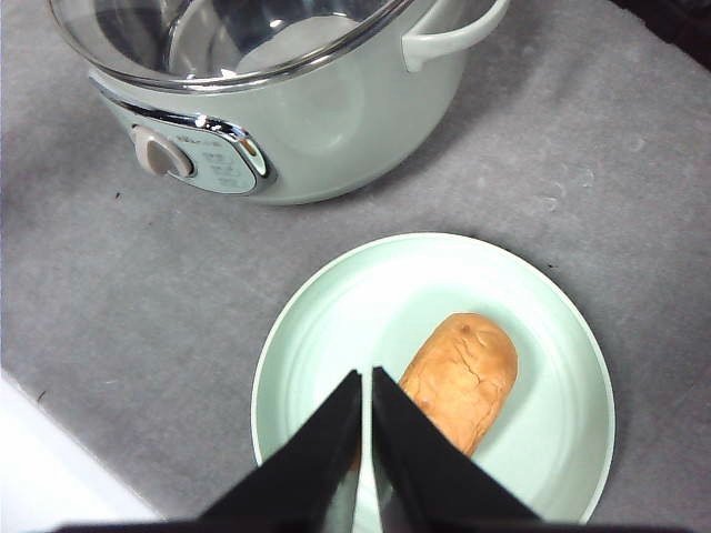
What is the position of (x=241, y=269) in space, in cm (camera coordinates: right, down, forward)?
(-8.9, 0.3, 36.1)

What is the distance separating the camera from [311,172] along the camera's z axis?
1.009ft

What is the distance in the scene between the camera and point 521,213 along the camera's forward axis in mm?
341

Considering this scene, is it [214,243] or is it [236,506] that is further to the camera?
[214,243]

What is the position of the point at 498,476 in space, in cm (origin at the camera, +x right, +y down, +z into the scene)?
(7.5, 11.9, 28.4)

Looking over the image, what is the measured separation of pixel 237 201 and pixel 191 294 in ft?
0.256

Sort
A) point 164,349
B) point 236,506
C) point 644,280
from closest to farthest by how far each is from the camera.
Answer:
point 236,506 → point 644,280 → point 164,349

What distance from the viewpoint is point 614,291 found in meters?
0.313

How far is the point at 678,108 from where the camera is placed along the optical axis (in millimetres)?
350

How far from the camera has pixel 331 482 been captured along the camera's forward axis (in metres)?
0.076

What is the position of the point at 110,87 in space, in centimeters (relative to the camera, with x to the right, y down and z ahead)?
(-13.8, -9.7, 27.4)

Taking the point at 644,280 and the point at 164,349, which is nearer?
the point at 644,280

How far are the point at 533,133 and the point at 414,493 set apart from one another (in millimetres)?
336

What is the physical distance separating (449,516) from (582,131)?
346 mm

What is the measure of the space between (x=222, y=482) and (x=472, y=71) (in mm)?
340

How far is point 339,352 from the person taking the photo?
0.322 meters

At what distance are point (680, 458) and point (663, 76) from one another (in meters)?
0.259

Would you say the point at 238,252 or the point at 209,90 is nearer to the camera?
the point at 209,90

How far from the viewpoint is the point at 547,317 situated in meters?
0.299

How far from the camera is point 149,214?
39.1 centimetres

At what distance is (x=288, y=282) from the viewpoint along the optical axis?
352 mm

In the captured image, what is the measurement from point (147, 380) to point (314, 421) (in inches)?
11.29

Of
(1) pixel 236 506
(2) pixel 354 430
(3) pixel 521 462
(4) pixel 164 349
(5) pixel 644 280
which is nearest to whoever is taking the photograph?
(1) pixel 236 506
